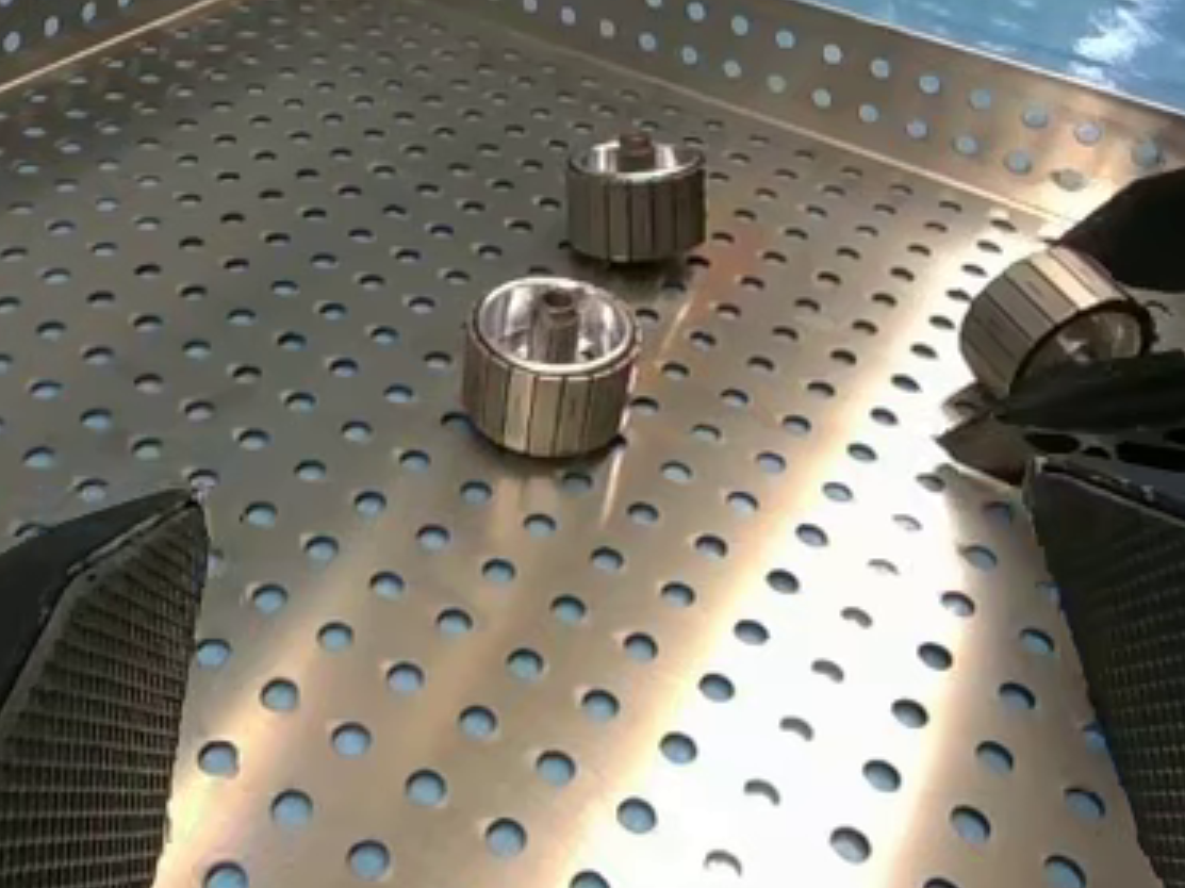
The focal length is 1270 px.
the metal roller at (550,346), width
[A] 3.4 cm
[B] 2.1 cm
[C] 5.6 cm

[A] 3.4 cm

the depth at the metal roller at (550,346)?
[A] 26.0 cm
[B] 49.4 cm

[A] 26.0 cm

